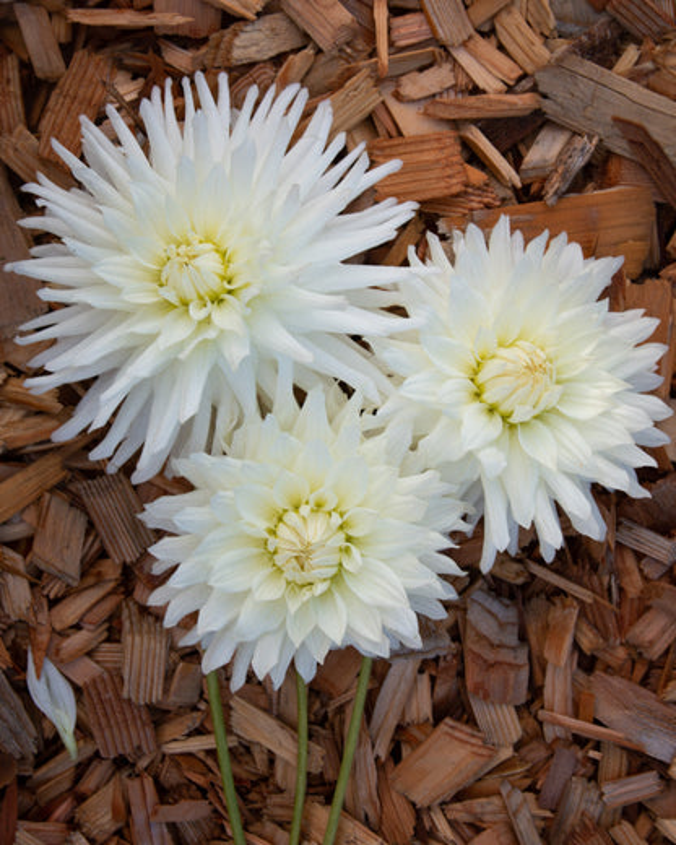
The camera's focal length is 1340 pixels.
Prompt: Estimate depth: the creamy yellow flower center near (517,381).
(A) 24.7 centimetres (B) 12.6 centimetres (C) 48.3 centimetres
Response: (C) 48.3 centimetres

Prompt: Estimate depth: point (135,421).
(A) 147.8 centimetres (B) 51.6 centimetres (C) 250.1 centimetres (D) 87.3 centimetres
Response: (B) 51.6 centimetres

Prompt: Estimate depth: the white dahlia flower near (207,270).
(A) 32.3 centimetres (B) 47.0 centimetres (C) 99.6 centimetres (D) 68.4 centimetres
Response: (B) 47.0 centimetres

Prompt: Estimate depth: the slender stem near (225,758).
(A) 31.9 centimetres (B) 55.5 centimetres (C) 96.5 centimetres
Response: (B) 55.5 centimetres

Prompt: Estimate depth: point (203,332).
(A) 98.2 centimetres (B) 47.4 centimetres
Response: (B) 47.4 centimetres

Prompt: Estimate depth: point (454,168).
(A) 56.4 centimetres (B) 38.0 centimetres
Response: (A) 56.4 centimetres

